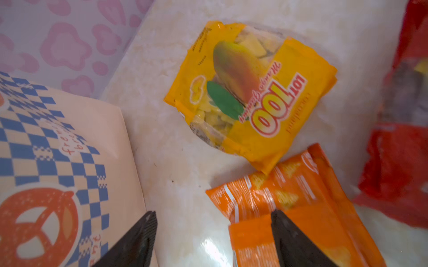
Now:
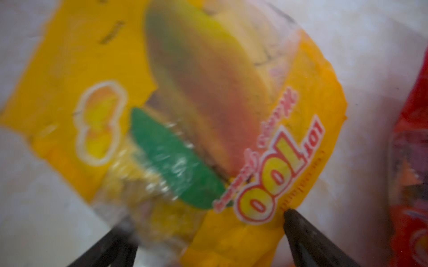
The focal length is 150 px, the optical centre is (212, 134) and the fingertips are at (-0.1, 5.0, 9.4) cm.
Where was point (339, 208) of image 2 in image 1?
[343, 142]
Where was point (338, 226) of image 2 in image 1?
[341, 153]
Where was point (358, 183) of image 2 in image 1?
[361, 123]
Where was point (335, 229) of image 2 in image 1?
[339, 156]
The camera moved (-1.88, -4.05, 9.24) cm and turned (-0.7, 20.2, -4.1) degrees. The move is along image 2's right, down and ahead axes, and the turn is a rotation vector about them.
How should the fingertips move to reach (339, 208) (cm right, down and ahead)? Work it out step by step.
Match in image 1: (343, 142)
Lens distortion: small
Corrected for the turn = (343, 142) rotated by (0.7, -20.2, 4.1) degrees = (269, 145)
Shift in x = 269 − 339 = -70 px
Pixels from centre = 269 − 212 = 57 px
Depth = (focal length × move right − pixels from centre × move ahead) / shift = (150 × (-1.88) − 57 × 9.24) / (-70) = (-282 − 526.68) / (-70) = -808.68 / (-70) = 11.6 cm
Right of the camera ≈ 9.9 cm
Down from the camera ≈ 5.4 cm
Offset = (right, down, depth) − fingertips = (9.9, 5.4, 11.6) − (-0.1, 5.0, 9.4) = (10.0, 0.4, 2.2) cm
Between the fingers? no
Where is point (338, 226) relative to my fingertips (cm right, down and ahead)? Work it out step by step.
Match in image 1: (341, 153)
Lens distortion: small
Corrected for the turn = (341, 153) rotated by (0.7, -20.2, 4.1) degrees = (267, 153)
Shift in y = 153 − 226 = -73 px
Pixels from centre = 153 − 134 = 19 px
Depth = (focal length × move down − pixels from centre × move ahead) / shift = (150 × (-4.05) − 19 × 9.24) / (-73) = (-607.5 − 175.56) / (-73) = -783.06 / (-73) = 10.7 cm
Right of the camera ≈ 9.0 cm
Down from the camera ≈ 6.2 cm
Offset = (right, down, depth) − fingertips = (9.0, 6.2, 10.7) − (-0.1, 5.0, 9.4) = (9.1, 1.2, 1.3) cm
Between the fingers? no
